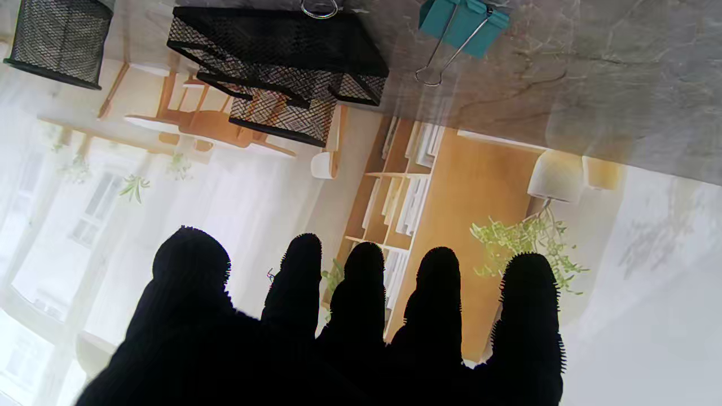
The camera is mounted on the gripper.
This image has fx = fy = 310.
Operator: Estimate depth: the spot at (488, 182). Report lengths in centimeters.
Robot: 49.7 centimeters.
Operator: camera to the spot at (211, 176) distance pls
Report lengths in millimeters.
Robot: 570 millimeters.
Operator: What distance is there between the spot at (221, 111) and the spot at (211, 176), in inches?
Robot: 5.2 inches.
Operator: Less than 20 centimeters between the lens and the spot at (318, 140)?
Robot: Nope.
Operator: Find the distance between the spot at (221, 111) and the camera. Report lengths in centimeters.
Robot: 59.8 centimeters.
